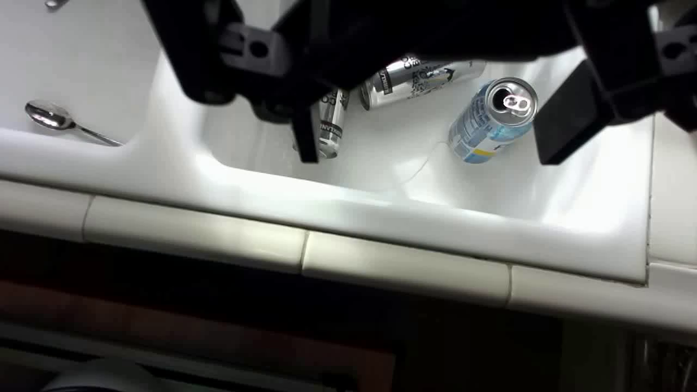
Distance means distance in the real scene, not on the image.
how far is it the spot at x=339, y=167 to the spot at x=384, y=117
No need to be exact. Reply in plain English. I'd say 63 millimeters.
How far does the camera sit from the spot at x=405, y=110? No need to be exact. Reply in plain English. The spot at x=405, y=110 sits about 380 millimeters away.
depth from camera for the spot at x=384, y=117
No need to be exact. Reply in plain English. Roughly 379 millimeters from the viewpoint.
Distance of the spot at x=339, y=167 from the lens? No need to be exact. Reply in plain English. The camera is 378 millimeters from the spot at x=339, y=167.
